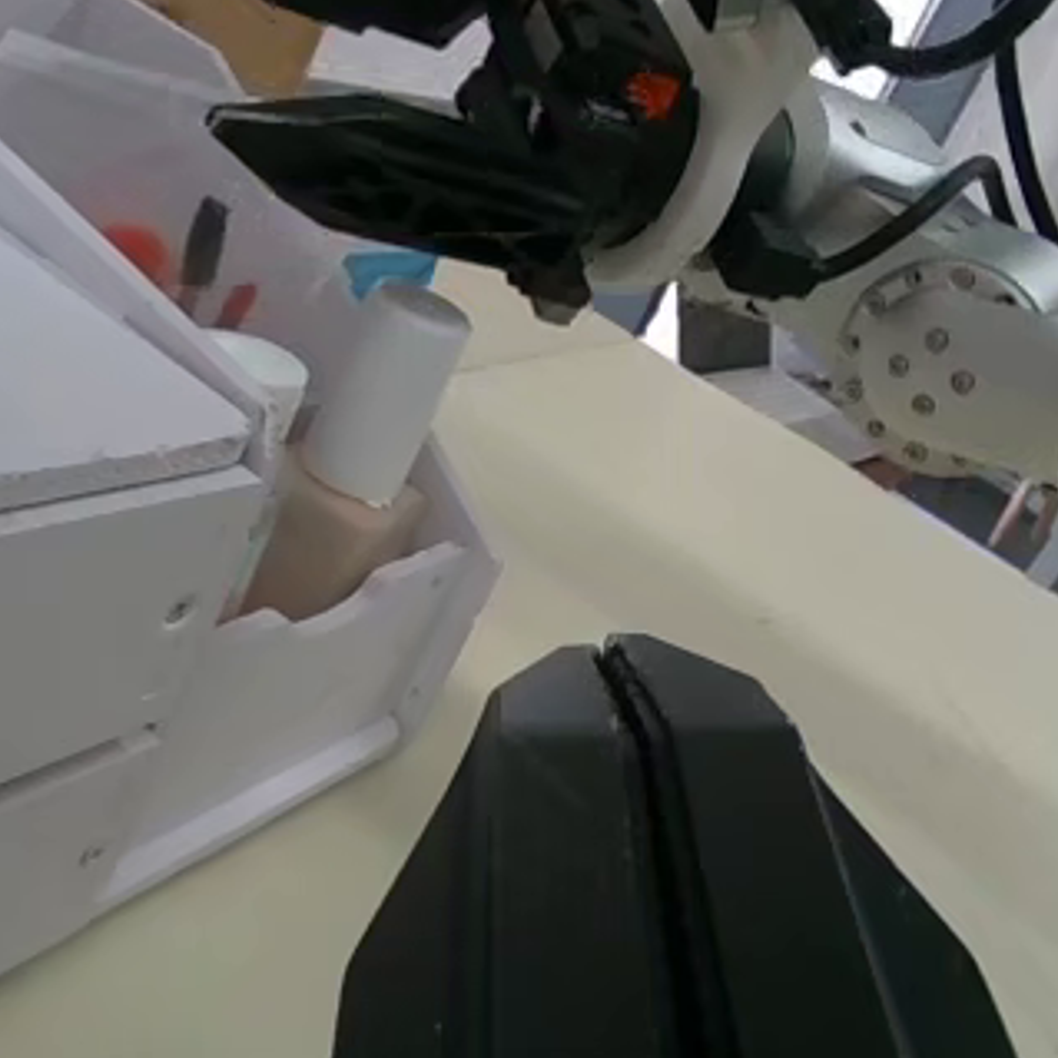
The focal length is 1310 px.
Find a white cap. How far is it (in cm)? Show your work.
Pixel: (366, 436)
Opposite edges: (341, 493), (428, 292)
Size in the image = sqrt((428 - 341)^2 + (493 - 292)^2) = 219 px
True size ≈ 4.8 cm
Distance from the camera = focal length * true size / size in the image = 1310 * 4.8 / 219 = 28.7 cm
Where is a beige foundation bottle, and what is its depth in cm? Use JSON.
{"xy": [349, 509], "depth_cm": 29.1}
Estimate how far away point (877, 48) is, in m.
0.252
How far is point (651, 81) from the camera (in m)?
0.283
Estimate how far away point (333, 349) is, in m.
0.281
